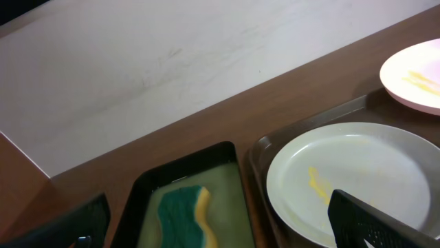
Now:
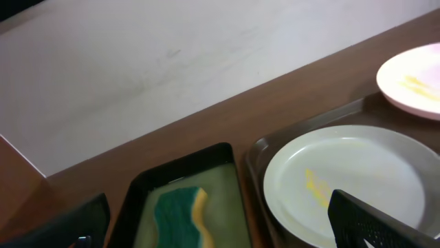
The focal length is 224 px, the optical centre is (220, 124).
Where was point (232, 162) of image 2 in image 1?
[234, 160]
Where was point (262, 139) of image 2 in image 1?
[265, 137]
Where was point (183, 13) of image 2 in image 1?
[184, 12]
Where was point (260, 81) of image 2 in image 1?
[262, 80]
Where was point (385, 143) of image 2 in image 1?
[389, 140]
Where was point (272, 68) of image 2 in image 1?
[274, 66]
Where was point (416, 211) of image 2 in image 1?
[420, 210]
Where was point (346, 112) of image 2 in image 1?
[349, 109]
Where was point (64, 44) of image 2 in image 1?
[66, 45]
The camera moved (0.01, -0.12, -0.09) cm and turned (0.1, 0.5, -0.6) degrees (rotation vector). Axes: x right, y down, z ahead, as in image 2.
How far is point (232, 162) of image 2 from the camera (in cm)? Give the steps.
Same point in image 1: (234, 160)
Lens distortion: small
With the camera's turn undone = (234, 160) rotated by (-0.1, -0.5, 0.6) degrees = (232, 161)
Parallax in y = 161 - 162 = -1 px, too small to triangulate
Depth ~ 38.5 cm
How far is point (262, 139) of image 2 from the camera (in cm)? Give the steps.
Same point in image 1: (265, 137)
Lens distortion: small
With the camera's turn undone = (265, 137) rotated by (-0.1, -0.5, 0.6) degrees = (263, 138)
Parallax in x = 263 - 262 = 1 px, too small to triangulate
Depth ~ 39.4 cm
